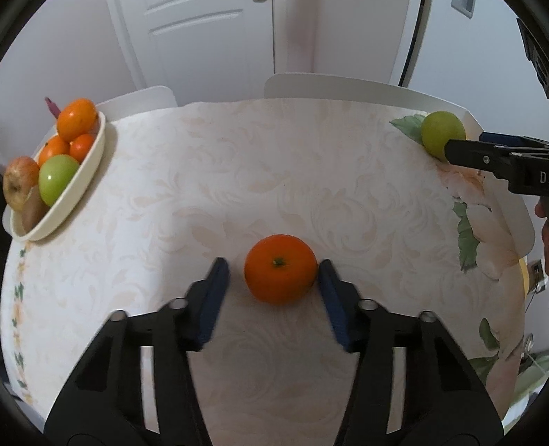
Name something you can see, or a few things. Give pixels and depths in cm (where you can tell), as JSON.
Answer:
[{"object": "orange", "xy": [281, 269], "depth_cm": 9.8}, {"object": "cream bowl", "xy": [91, 163]}]

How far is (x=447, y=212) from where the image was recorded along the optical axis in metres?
0.139

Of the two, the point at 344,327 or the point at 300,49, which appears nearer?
the point at 344,327

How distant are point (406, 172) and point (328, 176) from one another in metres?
0.075

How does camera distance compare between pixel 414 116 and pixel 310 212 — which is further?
pixel 414 116

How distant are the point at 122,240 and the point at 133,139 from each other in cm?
12.4

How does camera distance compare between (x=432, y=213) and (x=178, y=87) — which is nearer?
(x=432, y=213)

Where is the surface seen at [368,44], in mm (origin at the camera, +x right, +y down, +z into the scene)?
(171, -316, 255)

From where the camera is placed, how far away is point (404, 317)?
7.0 cm

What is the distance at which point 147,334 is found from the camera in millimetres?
64

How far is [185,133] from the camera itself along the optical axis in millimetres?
182

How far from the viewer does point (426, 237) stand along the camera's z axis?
131 millimetres

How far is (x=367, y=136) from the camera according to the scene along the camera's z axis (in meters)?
0.178

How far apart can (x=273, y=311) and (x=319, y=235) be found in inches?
2.17

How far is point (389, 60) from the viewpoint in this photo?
8.19 inches

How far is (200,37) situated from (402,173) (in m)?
1.069

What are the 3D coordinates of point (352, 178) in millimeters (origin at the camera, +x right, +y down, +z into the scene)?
(61, -34, 155)

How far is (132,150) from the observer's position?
6.99 inches
